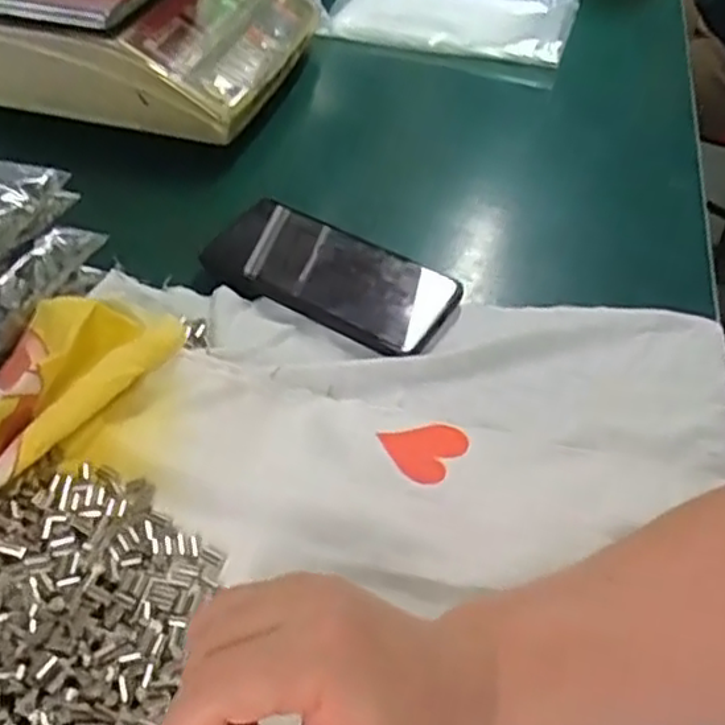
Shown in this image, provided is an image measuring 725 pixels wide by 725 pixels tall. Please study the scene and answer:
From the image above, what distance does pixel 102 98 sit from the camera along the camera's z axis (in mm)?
604

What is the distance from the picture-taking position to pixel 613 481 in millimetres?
426

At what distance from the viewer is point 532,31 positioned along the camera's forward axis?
864mm

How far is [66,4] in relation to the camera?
58.1cm

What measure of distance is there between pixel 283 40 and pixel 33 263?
380mm

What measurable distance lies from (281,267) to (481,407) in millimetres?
157

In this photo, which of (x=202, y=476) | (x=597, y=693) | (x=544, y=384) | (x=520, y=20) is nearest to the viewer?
(x=597, y=693)

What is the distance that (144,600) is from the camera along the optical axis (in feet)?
1.181

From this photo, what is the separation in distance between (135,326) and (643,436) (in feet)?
0.948

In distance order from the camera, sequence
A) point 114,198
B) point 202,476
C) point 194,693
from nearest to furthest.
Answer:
1. point 194,693
2. point 202,476
3. point 114,198

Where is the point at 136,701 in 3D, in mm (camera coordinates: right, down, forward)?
(-90, 134, 324)

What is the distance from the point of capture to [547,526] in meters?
0.403

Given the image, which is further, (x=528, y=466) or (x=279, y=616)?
(x=528, y=466)

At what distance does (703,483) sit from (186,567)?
0.265 metres

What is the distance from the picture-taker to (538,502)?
1.354ft

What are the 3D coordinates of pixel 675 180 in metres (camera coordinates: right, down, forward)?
(0.263, -0.153, 0.684)

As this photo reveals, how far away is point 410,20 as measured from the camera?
0.793m

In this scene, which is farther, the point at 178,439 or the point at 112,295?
the point at 112,295

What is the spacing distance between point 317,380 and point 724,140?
1148mm

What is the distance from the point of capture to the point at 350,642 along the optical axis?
260 mm

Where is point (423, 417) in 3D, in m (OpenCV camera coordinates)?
(0.033, 0.030, 0.450)

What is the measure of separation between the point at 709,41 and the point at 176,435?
119.7cm

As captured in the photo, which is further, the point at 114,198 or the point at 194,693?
the point at 114,198
